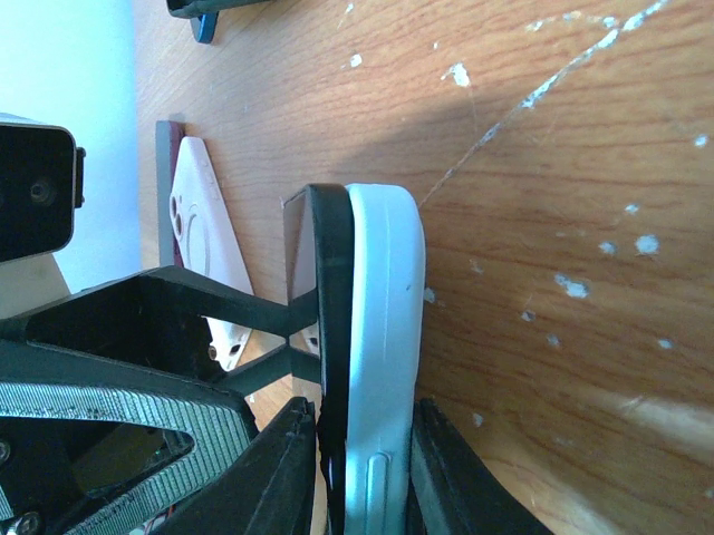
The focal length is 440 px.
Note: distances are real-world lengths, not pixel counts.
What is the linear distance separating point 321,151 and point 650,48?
0.110 metres

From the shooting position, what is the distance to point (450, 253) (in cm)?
11.0

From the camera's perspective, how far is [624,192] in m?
0.075

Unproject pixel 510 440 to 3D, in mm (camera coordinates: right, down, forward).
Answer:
(35, 39, 98)

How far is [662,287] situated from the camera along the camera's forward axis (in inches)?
2.78

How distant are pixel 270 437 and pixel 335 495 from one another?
0.070ft

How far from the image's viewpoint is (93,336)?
0.496 ft

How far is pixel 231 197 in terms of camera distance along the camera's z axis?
0.251 m

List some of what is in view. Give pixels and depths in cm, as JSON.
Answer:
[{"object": "white case-like shell", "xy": [206, 251], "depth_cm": 25.8}, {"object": "phone", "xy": [385, 290], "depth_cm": 7.3}]

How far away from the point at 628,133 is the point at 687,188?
0.014 m

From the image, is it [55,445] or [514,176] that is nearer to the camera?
[514,176]

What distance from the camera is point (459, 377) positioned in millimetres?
110

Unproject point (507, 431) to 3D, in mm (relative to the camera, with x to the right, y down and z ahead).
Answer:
(34, 38, 98)

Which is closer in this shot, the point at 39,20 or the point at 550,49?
the point at 550,49

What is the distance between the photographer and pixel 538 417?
0.092 m

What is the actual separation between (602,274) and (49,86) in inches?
27.39

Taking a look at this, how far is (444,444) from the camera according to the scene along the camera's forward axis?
0.229 ft

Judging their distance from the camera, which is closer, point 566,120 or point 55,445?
point 566,120
